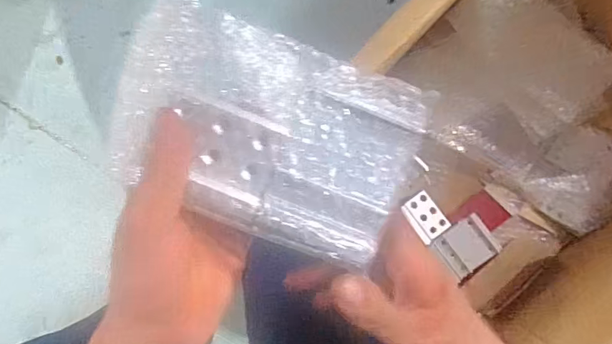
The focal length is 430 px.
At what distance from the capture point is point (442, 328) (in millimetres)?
248

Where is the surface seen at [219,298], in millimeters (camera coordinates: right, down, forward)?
(-53, 76, 250)

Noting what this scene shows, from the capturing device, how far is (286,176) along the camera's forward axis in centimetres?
24.4

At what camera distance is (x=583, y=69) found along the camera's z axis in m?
0.633

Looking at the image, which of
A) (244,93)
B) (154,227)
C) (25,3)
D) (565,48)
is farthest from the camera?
(25,3)

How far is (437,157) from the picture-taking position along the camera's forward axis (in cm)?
68.5

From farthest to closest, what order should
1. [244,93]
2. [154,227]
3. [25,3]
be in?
[25,3]
[244,93]
[154,227]

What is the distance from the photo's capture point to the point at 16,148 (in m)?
0.717

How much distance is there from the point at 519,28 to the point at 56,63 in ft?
2.360

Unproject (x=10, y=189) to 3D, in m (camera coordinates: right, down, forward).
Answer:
(-0.541, 0.032, 0.725)

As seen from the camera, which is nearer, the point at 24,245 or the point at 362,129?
the point at 362,129

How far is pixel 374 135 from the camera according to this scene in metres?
0.248

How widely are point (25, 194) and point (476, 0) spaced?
0.795 metres

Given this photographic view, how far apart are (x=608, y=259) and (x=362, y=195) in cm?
50.7

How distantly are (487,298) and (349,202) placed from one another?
0.523m

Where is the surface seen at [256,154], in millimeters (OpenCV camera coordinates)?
(-29, -9, 242)

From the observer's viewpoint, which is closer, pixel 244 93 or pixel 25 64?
pixel 244 93

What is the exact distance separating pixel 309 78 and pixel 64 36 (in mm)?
653

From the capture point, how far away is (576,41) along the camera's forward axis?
0.626 meters

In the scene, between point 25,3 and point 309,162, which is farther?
point 25,3

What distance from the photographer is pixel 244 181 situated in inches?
9.58

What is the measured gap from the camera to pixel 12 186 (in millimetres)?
724

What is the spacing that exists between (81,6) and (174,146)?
638 mm
